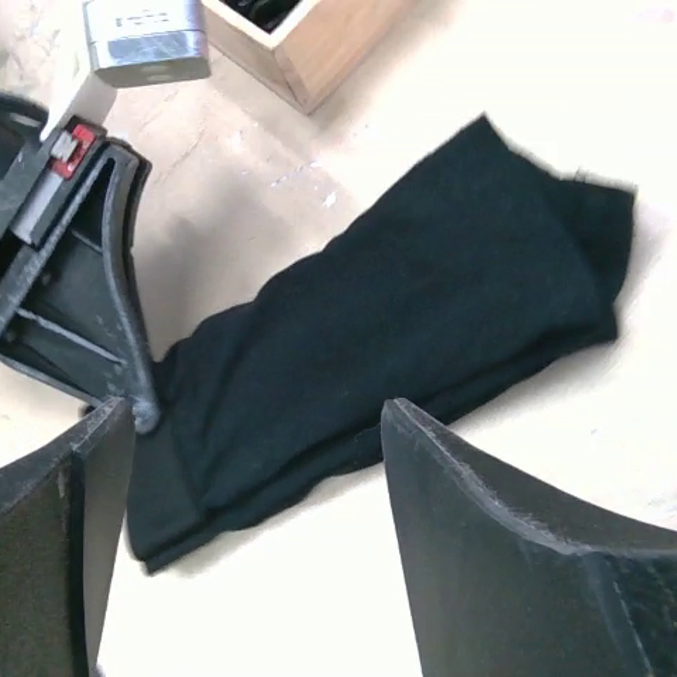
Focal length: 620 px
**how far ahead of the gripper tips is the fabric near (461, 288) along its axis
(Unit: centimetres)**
That'd be 8.6 cm.

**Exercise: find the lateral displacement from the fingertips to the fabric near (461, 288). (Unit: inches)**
Something like 3.1 in to the right.

